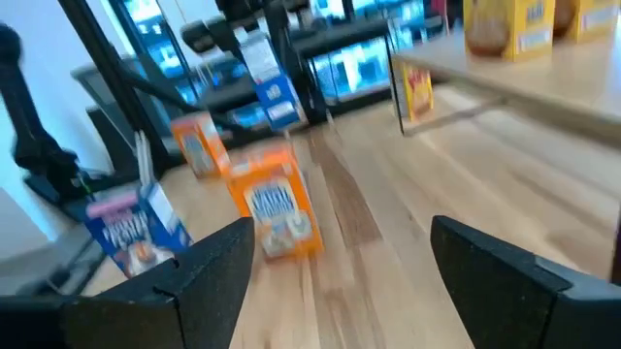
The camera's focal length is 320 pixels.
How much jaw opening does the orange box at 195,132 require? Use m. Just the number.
0.081
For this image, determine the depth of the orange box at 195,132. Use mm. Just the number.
599
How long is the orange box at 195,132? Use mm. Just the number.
128
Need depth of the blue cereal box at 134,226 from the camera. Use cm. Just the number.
34.3
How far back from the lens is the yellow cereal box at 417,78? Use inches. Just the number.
23.4
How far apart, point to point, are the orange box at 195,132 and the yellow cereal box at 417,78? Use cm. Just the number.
43.5
